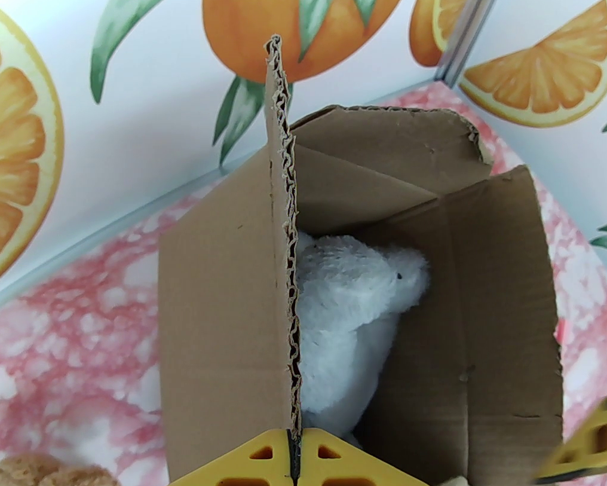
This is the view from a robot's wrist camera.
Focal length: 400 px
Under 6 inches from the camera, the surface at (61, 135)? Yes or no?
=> No
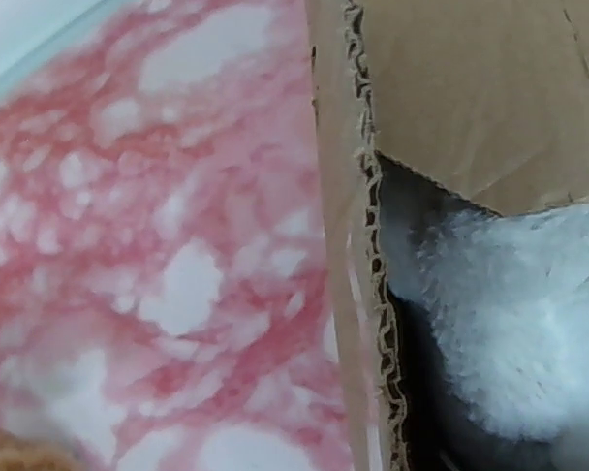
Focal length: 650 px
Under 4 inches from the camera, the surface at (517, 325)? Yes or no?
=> No
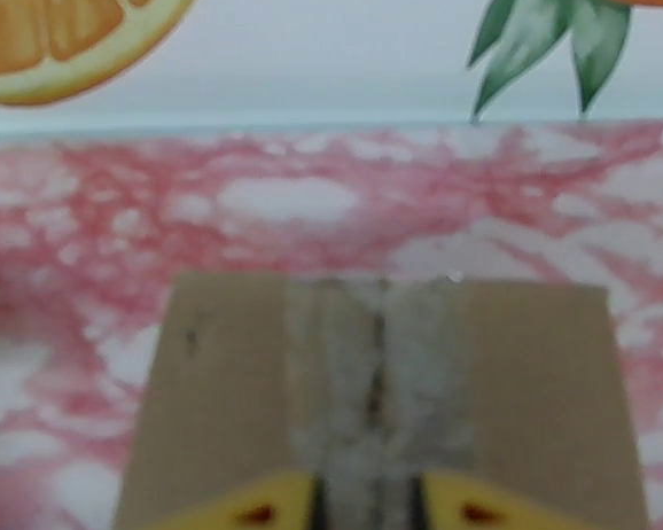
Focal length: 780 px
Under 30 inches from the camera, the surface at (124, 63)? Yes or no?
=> Yes
